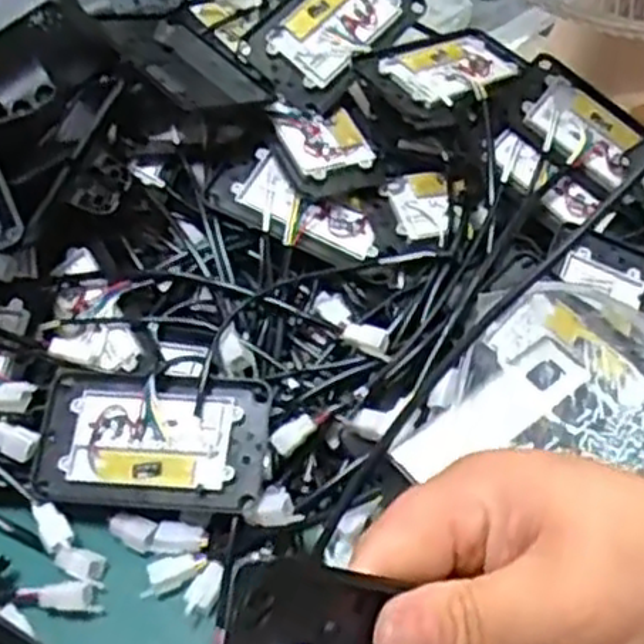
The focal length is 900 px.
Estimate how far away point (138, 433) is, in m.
0.597
